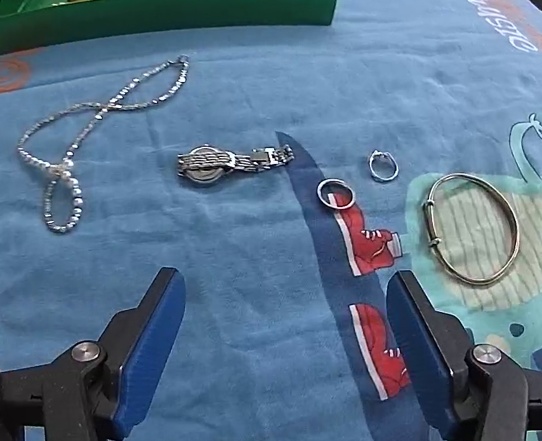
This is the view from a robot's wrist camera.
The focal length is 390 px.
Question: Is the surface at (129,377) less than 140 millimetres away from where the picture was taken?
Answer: yes

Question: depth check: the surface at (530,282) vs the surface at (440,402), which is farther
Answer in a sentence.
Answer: Measured from the camera, the farther of the surface at (530,282) and the surface at (440,402) is the surface at (530,282).

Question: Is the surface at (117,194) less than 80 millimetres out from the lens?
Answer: no

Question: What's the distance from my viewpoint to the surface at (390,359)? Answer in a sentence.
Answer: From where the picture was taken, the surface at (390,359) is about 168 millimetres away.

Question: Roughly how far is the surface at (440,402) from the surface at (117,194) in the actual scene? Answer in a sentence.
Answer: distance from the surface at (440,402) to the surface at (117,194) is roughly 179 millimetres

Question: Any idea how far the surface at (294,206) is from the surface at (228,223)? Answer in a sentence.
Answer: The distance of the surface at (294,206) from the surface at (228,223) is about 35 millimetres.

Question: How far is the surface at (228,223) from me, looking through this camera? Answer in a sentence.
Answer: In camera coordinates, the surface at (228,223) has a depth of 194 millimetres.

